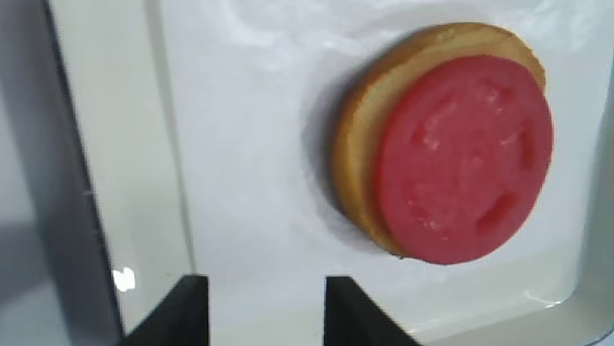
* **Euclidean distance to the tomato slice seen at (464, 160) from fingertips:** 121 mm
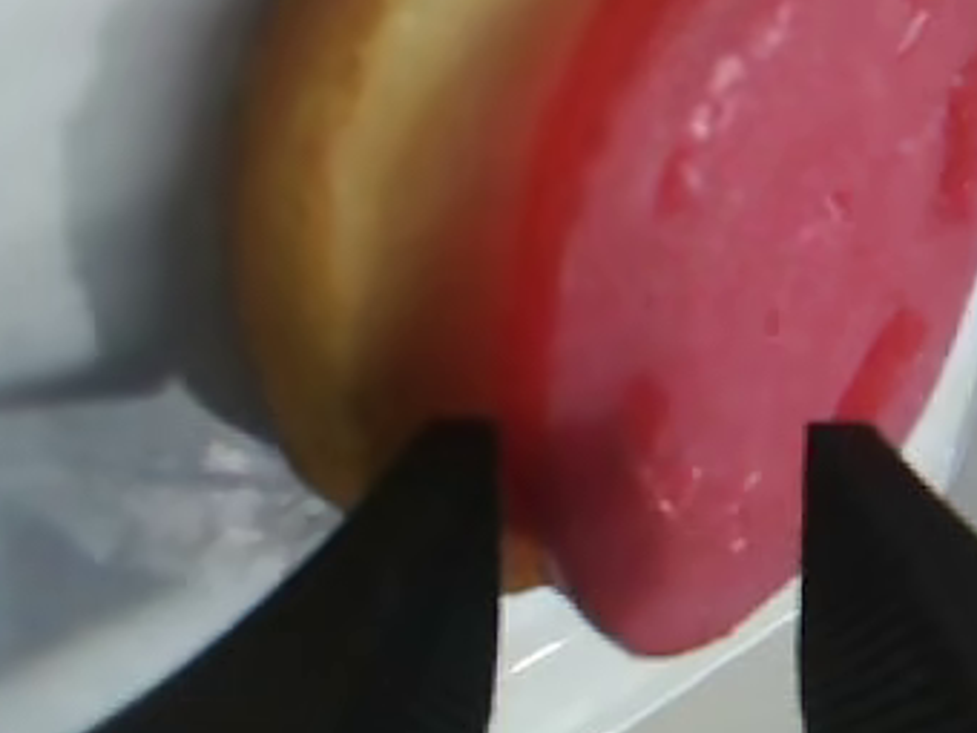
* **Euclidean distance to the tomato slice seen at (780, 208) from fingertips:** 30 mm
